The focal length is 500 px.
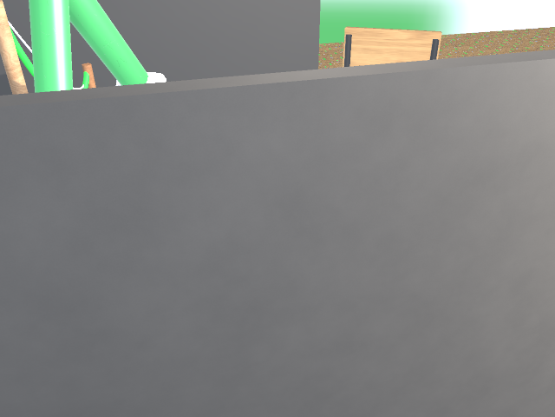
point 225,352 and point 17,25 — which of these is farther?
point 17,25

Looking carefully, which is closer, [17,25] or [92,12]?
[92,12]

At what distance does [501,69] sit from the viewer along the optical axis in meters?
0.33

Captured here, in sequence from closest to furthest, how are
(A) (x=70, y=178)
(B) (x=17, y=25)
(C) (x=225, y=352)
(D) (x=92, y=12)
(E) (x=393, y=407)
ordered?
1. (A) (x=70, y=178)
2. (C) (x=225, y=352)
3. (E) (x=393, y=407)
4. (D) (x=92, y=12)
5. (B) (x=17, y=25)

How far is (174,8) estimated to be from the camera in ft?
4.04

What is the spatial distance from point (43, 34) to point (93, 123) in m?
0.32

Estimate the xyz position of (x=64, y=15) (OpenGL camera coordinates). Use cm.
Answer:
(-23.0, 20.9, -54.4)

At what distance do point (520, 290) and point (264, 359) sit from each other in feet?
0.79

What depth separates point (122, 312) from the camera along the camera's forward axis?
361 millimetres

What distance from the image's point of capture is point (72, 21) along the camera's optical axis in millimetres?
592

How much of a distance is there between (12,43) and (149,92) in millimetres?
671

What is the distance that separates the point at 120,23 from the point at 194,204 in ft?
3.43

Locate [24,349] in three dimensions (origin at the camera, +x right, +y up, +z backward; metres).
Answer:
(-0.180, -0.100, -0.358)

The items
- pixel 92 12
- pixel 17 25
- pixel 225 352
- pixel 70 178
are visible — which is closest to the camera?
pixel 70 178

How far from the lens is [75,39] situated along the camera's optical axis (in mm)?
1213

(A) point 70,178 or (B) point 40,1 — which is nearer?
(A) point 70,178

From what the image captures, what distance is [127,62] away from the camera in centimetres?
67.1

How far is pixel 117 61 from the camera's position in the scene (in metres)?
0.66

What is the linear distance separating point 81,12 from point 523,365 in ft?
2.03

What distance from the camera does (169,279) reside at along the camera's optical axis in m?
0.36

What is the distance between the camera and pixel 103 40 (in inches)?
24.57

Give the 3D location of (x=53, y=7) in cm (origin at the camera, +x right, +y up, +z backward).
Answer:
(-23.8, 21.3, -53.3)

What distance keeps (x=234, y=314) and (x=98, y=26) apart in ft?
1.36
